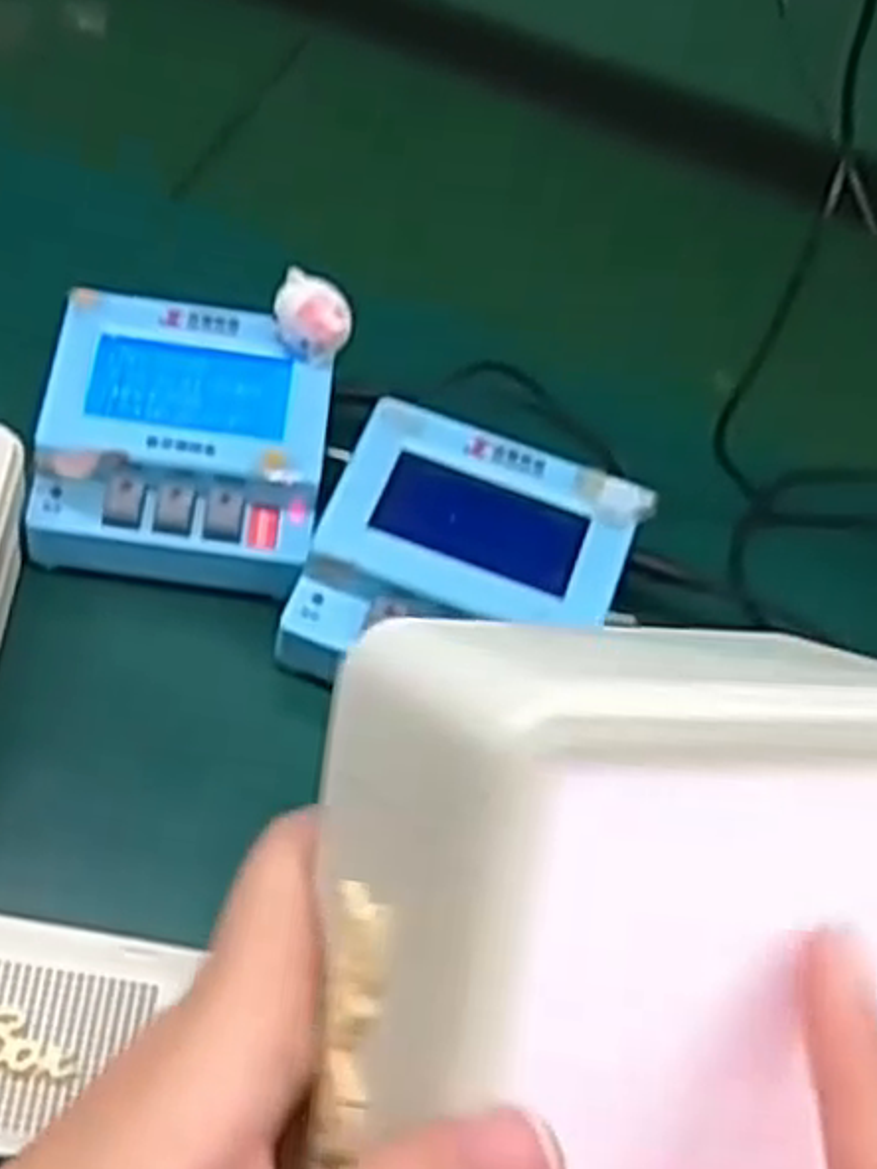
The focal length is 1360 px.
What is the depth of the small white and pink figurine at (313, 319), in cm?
49.1
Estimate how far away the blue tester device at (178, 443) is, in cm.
50.0
